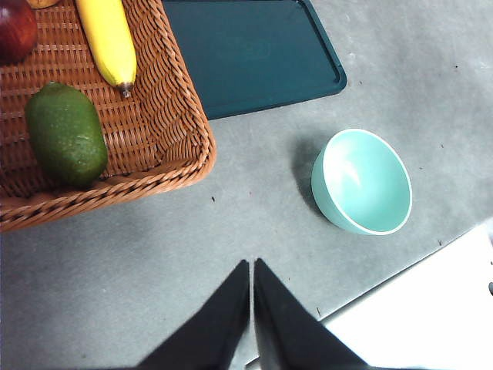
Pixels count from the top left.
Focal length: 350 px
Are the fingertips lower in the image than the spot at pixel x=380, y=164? yes
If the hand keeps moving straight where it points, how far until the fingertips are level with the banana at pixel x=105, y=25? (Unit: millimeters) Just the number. 234
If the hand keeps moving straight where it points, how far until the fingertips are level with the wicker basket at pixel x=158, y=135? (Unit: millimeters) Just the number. 227
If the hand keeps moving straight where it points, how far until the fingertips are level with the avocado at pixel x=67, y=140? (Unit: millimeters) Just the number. 146
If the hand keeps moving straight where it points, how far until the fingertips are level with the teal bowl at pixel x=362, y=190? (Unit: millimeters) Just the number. 303
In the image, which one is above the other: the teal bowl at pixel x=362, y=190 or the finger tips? the teal bowl at pixel x=362, y=190
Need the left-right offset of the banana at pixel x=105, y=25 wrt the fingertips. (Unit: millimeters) left by 130
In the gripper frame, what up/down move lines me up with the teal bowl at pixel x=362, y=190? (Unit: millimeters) down by 88
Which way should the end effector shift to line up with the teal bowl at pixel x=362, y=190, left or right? right
